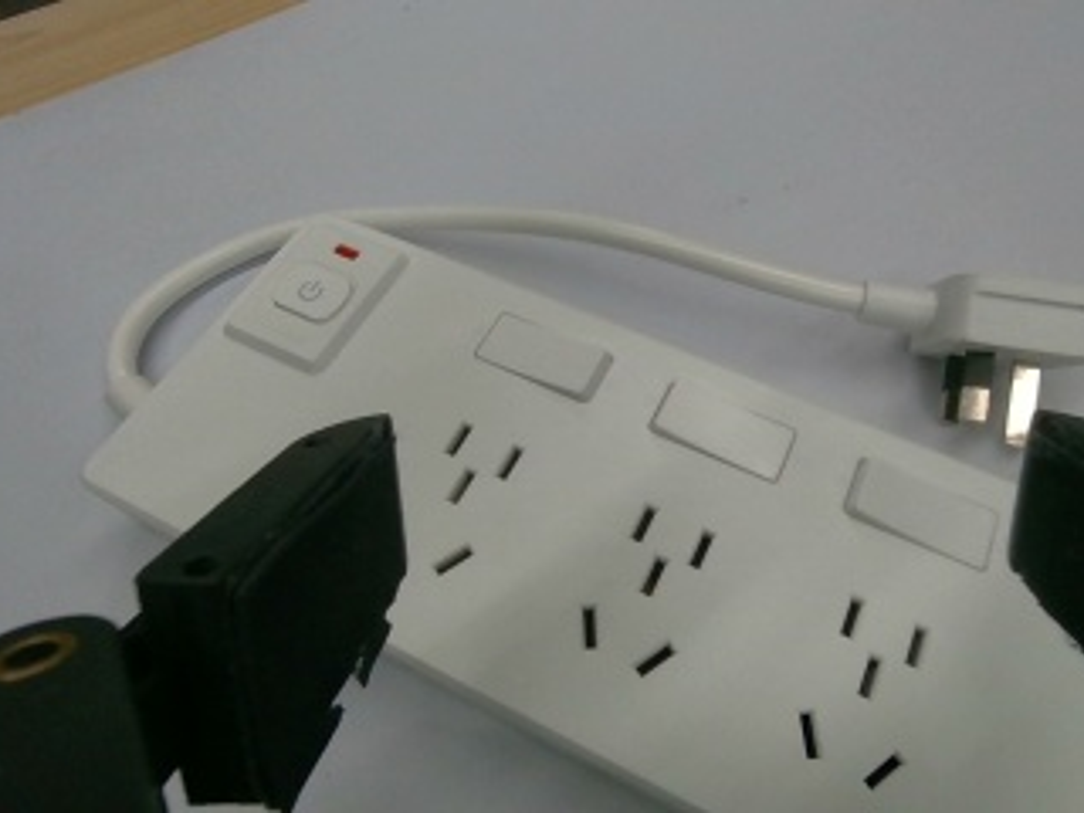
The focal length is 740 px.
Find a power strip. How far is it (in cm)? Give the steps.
Position in the image: (618, 543)
Edge pixels: (569, 748), (720, 370)
Span in the image = sqrt((720 - 569)^2 + (748 - 370)^2) = 407 px
Real span: about 8.4 cm
Distance = focal length * real span / span in the image = 740 * 8.4 / 407 = 15.3 cm
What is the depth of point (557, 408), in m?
0.162
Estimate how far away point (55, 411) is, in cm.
19.0
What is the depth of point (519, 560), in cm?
14.6
